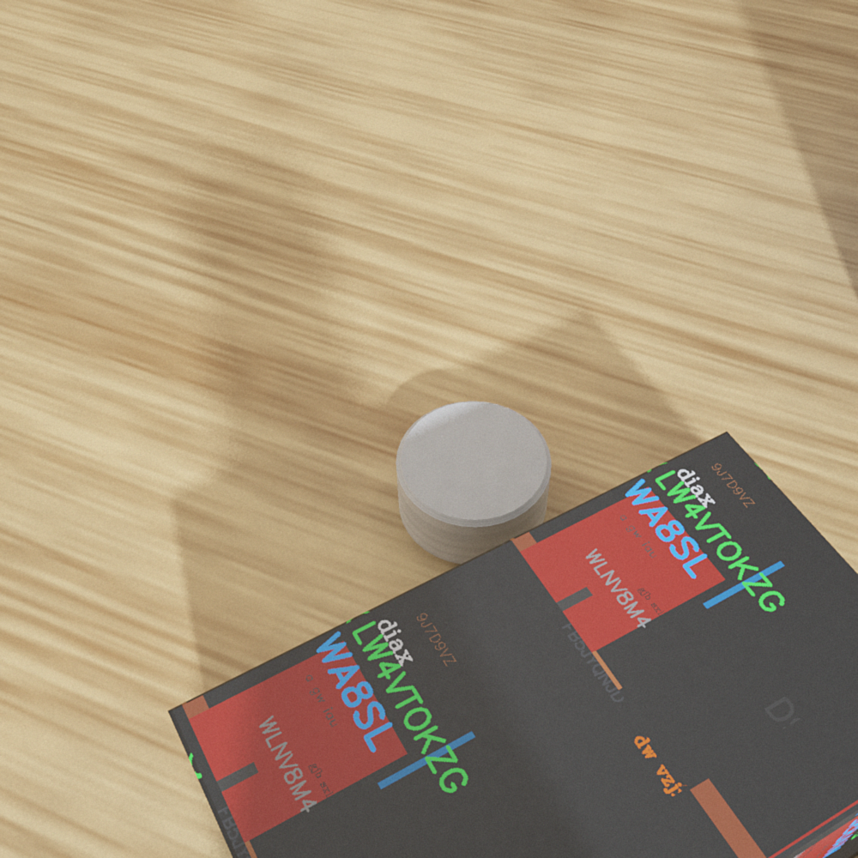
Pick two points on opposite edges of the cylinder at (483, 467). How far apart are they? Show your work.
Real size ≈ 4.1 cm
Opposite edges: (400, 510), (543, 438)
Apparent size = √((543 − 400)² + (510 − 438)²) = 160 px
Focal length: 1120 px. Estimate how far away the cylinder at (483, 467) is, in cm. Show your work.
Distance from the camera = focal length × real size / apparent size = 1120 × 4.1 / 160 = 28.7 cm
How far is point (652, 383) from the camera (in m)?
0.33
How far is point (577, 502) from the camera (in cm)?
30.2
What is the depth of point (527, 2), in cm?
44.7
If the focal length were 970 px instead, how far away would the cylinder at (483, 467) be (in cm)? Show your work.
Distance from the camera = focal length × real size / apparent size = 970 × 4.1 / 160 = 24.9 cm
